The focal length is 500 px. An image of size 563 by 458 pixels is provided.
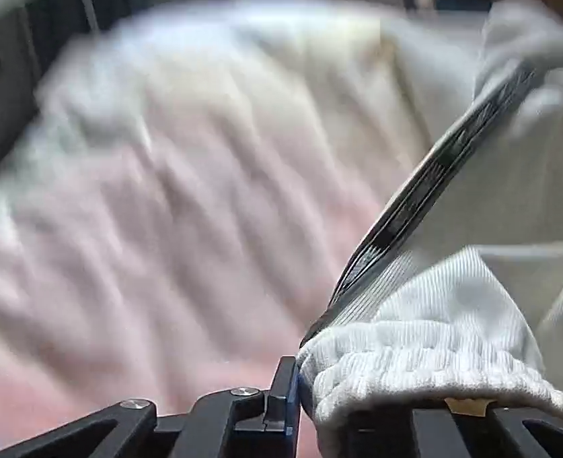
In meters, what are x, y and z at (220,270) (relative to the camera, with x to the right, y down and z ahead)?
(-0.033, 0.022, 0.272)

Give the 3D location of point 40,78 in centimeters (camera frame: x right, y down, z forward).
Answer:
(-93.6, -57.9, 171.6)

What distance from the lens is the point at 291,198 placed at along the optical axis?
313mm

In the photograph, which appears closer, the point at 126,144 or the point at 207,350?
the point at 207,350

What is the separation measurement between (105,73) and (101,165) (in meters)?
0.15

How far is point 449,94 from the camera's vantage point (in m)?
0.38

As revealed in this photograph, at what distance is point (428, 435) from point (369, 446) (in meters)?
0.02

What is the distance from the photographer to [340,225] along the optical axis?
305mm

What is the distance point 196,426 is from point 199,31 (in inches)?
18.45

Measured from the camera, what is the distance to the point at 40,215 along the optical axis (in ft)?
0.98

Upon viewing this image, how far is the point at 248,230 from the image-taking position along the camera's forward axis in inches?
11.58

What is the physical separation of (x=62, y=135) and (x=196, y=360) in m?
0.27

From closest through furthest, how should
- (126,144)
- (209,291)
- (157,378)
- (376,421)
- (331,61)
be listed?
(376,421)
(157,378)
(209,291)
(126,144)
(331,61)

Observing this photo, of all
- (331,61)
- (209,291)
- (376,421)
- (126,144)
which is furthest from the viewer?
(331,61)

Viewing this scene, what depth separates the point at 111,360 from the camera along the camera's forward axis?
0.23m

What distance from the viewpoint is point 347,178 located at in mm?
338

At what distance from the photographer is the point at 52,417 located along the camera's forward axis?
0.20m

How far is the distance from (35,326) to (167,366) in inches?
2.93

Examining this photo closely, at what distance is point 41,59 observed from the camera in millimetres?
1667

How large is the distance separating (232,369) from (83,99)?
31.4cm

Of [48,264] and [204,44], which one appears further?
[204,44]

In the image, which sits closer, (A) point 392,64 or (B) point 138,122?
(B) point 138,122

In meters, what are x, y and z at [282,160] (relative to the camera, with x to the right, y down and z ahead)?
(0.000, -0.046, 0.339)
